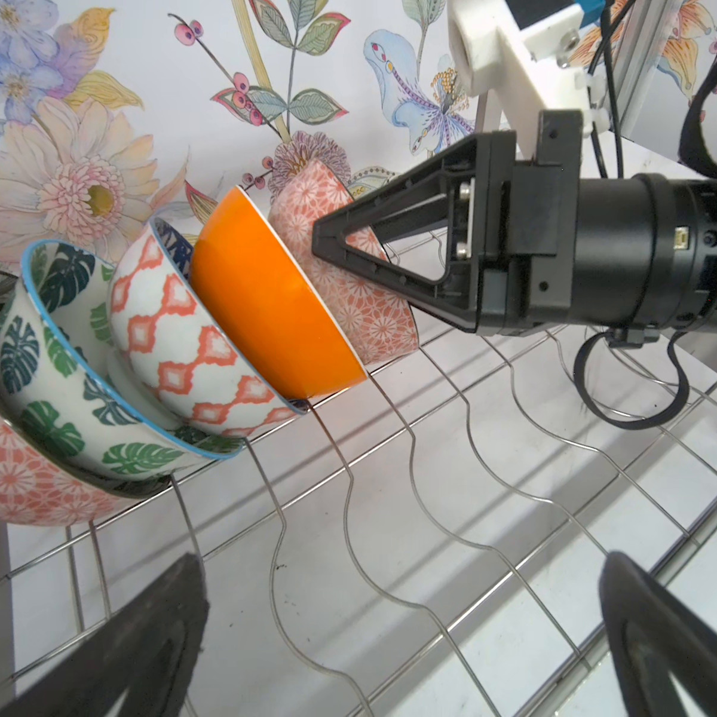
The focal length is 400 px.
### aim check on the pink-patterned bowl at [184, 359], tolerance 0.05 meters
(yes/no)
no

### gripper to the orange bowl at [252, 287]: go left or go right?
left

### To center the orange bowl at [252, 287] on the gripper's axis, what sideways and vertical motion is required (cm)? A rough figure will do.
left by 6 centimeters, up by 3 centimeters

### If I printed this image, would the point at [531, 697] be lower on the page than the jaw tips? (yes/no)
yes

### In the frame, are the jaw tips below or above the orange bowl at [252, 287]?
below

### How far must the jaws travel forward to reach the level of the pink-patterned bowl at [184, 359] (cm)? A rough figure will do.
roughly 8 centimeters

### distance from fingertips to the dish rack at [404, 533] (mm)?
roughly 141 millimeters

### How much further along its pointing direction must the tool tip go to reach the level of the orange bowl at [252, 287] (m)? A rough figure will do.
roughly 0.10 meters

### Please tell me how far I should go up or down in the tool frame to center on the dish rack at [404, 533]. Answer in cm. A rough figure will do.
down by 10 centimeters

